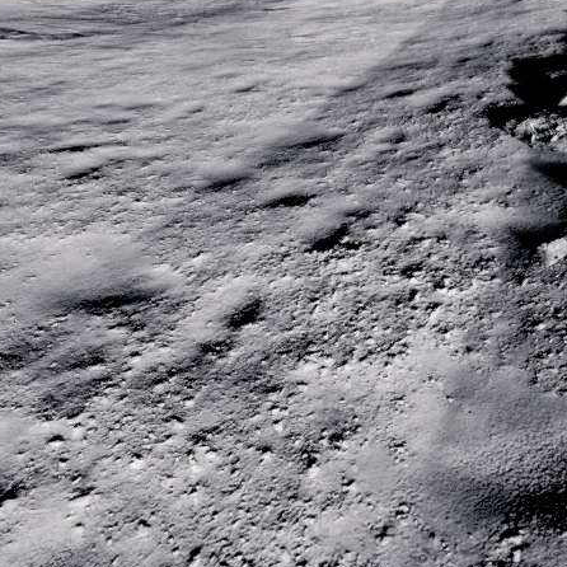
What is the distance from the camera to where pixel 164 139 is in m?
7.30

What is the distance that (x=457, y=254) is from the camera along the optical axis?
4142 mm

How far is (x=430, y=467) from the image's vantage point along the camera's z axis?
272 cm

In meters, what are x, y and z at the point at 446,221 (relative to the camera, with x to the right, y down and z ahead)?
(1.90, -0.71, 4.54)

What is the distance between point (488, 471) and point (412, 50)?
10.4 meters

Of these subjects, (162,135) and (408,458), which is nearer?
(408,458)

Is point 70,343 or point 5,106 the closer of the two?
point 70,343

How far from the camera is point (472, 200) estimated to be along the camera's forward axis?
4773mm

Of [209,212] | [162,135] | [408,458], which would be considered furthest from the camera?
[162,135]

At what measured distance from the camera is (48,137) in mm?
7571

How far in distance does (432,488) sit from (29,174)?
6806 millimetres

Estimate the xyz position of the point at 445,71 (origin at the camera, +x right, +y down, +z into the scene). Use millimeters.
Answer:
(3427, -4438, 8278)

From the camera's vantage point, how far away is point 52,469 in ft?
9.77

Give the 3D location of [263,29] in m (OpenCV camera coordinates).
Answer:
(-0.55, -7.92, 12.96)

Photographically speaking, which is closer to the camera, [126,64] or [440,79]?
[440,79]

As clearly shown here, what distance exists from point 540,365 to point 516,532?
4.17 feet

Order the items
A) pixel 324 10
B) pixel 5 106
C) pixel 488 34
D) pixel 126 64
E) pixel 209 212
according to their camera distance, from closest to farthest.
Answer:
pixel 209 212 < pixel 5 106 < pixel 488 34 < pixel 126 64 < pixel 324 10

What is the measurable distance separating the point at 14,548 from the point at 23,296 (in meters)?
2.51

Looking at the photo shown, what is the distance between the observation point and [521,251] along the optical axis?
402cm

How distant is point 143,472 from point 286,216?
3154mm

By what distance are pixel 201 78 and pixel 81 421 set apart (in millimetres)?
8577

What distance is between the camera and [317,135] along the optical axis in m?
6.90

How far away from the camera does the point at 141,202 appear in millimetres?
5701
